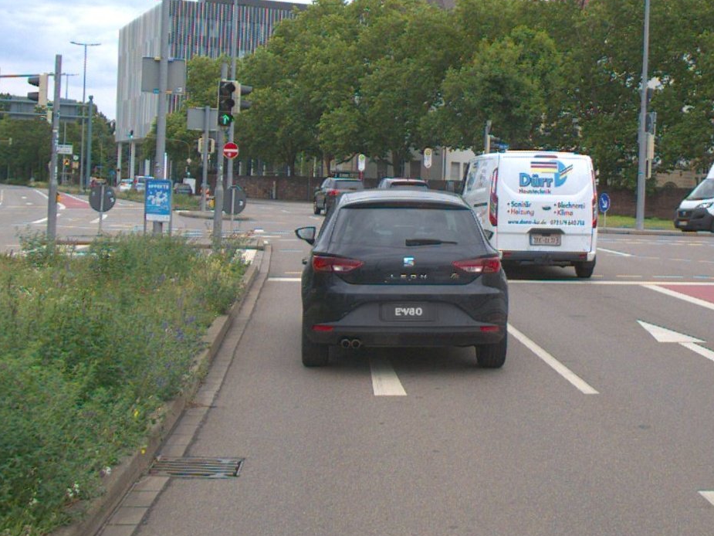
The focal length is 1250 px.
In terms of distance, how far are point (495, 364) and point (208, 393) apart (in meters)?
2.25

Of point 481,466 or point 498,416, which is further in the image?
point 498,416

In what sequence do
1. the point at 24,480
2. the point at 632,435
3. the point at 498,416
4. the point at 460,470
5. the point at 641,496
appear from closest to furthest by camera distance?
the point at 24,480, the point at 641,496, the point at 460,470, the point at 632,435, the point at 498,416

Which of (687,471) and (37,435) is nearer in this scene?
(37,435)

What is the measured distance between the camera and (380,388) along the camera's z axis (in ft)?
32.0

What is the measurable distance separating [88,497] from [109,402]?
0.73 m

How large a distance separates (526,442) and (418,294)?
1.90 m

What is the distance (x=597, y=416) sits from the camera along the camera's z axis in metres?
8.62

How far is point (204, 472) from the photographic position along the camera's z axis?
701cm

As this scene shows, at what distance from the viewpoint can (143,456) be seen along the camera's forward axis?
19.6 ft

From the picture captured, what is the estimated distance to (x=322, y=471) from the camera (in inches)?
276

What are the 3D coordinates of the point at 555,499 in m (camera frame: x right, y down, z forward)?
(1.01, 1.12, 6.38)

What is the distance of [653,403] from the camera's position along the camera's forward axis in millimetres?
9171

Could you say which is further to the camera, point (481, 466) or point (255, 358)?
point (255, 358)

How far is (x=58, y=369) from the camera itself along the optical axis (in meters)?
6.37

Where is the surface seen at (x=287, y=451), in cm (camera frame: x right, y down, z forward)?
(-41, 103, 750)

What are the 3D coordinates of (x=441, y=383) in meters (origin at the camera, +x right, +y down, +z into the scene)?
(0.68, 0.87, 9.97)

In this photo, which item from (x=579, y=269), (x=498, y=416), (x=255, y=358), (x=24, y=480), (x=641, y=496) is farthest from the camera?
(x=579, y=269)

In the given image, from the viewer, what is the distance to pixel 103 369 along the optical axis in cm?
681

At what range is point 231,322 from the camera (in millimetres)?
13215

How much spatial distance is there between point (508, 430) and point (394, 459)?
114 centimetres

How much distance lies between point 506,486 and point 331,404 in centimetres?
249

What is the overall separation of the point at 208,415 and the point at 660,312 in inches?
329
